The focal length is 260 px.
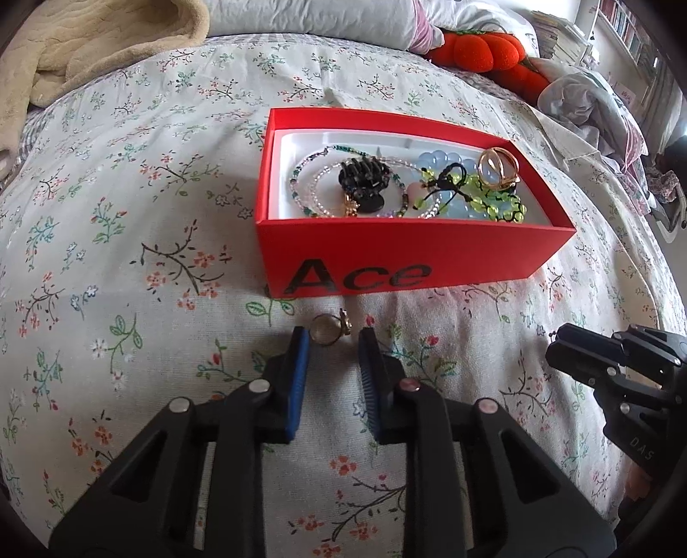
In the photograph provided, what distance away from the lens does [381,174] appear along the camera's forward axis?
114 millimetres

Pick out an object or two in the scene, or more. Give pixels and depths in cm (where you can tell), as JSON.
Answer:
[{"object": "red box", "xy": [403, 251], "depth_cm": 10.6}, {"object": "gold ring", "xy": [498, 170]}]

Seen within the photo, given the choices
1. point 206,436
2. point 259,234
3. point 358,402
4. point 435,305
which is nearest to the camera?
point 206,436

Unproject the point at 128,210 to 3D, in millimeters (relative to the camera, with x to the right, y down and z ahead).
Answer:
(-140, -41, 139)

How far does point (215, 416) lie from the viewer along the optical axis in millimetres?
66

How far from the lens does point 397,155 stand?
0.487 feet

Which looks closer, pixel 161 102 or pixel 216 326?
pixel 216 326

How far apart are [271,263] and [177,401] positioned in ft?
0.205

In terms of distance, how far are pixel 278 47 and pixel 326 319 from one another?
39.7cm

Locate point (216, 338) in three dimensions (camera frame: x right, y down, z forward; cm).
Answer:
(-5.4, 3.1, 11.2)

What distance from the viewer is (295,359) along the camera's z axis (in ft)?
0.299

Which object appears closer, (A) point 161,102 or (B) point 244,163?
(B) point 244,163

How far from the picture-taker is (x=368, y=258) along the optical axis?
10.7 centimetres

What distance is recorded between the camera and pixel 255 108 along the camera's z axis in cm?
25.3

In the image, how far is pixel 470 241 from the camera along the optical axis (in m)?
0.104

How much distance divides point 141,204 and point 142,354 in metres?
0.105

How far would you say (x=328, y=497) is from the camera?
8.0 centimetres

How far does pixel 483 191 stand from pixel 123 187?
0.825 feet
